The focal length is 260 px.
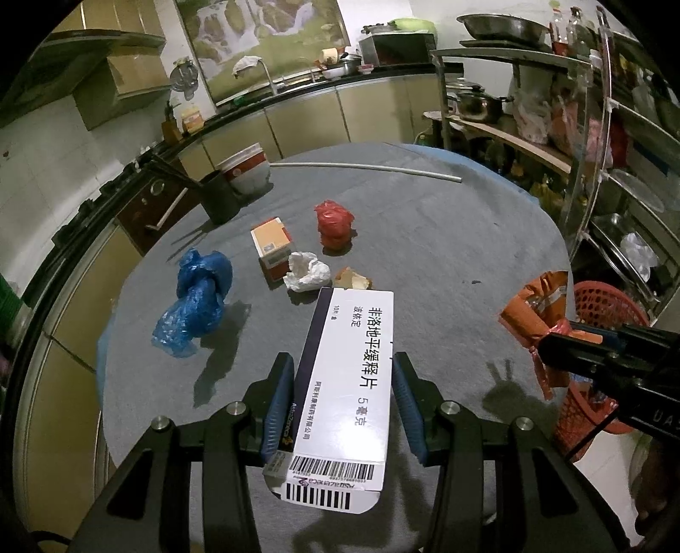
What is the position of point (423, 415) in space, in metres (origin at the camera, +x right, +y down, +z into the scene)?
(0.028, 0.041, 0.076)

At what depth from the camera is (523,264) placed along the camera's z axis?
26.2cm

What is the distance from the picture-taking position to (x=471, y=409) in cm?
18.4

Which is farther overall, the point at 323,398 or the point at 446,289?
the point at 446,289

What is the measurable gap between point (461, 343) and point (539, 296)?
110mm

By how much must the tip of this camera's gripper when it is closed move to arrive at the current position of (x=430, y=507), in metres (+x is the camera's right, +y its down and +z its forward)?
(0.070, 0.130, 0.009)

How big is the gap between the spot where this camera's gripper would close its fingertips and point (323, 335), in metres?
0.015

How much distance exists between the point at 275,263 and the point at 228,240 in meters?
0.194

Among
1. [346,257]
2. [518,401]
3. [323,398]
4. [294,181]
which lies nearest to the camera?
[323,398]

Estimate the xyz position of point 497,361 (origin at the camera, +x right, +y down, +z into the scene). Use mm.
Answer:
(146, 64, 203)

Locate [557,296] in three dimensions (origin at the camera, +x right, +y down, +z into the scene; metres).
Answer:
(0.131, 0.003, 0.116)

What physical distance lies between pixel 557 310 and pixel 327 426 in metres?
0.144

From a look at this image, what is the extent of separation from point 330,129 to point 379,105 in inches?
13.38

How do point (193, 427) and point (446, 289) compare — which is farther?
point (446, 289)

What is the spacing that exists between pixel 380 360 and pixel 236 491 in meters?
0.088

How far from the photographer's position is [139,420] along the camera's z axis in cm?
24.1

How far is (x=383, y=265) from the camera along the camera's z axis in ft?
1.043

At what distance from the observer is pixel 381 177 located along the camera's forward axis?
47.7 cm

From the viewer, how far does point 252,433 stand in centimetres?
7.1

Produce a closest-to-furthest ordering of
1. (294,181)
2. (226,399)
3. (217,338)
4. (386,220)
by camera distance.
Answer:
(226,399) → (217,338) → (386,220) → (294,181)

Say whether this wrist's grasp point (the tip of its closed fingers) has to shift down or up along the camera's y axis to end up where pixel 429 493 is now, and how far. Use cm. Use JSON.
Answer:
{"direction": "down", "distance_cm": 12.1}

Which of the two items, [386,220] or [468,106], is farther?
[468,106]

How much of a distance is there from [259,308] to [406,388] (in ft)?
0.858

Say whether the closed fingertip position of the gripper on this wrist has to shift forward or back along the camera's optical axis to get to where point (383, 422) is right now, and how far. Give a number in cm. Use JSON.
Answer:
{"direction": "back", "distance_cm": 3.4}

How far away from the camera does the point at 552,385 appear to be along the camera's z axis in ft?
0.357

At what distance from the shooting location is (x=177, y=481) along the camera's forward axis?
1.97 inches

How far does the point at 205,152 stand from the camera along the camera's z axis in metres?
1.280
